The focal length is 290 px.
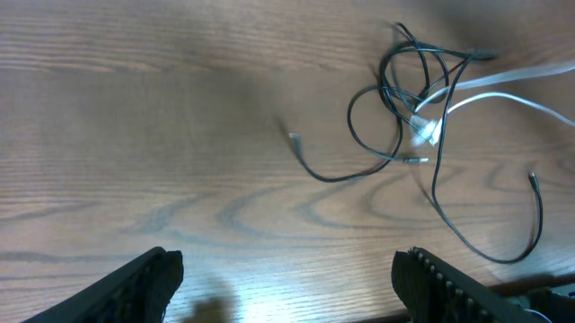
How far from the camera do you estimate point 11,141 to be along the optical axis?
359 millimetres

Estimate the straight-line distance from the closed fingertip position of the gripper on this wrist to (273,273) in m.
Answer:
0.32

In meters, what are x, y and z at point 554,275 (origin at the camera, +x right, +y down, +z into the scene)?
(0.448, 0.193, 0.489)

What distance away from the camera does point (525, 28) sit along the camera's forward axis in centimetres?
59.8

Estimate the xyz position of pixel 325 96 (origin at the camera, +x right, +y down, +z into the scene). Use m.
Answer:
(0.057, -0.104, 0.466)

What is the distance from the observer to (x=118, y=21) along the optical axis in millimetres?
419

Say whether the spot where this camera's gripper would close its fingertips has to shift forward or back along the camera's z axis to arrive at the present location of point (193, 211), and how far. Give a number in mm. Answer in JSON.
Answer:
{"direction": "forward", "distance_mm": 293}

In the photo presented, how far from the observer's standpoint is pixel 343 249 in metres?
0.42

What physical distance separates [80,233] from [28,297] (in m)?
0.08

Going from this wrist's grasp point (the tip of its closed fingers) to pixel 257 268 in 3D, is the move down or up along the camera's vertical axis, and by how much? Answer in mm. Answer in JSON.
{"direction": "down", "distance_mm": 110}

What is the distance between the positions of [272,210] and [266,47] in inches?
10.06

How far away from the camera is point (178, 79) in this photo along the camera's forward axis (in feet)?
1.38

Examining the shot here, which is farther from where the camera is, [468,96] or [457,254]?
[468,96]

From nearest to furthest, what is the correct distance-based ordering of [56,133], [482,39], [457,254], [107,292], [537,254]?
[107,292] < [56,133] < [457,254] < [537,254] < [482,39]

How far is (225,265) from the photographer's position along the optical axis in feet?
1.26

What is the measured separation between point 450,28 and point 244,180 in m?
0.49

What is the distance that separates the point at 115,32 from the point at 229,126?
0.693 ft

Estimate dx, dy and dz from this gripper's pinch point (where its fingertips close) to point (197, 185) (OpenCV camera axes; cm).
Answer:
(-12.5, -0.2, 30.1)

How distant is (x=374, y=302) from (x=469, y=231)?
20.1cm

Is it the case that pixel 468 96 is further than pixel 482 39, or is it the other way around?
pixel 482 39

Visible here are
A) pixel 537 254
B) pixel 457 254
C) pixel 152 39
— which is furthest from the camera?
pixel 537 254

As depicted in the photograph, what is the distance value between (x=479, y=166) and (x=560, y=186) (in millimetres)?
176

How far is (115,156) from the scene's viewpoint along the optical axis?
38.1 cm

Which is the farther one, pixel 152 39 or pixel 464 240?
pixel 464 240

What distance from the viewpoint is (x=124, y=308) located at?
71 mm

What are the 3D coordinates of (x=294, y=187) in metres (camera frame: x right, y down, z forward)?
(0.007, 0.038, 0.424)

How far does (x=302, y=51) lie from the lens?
47.4cm
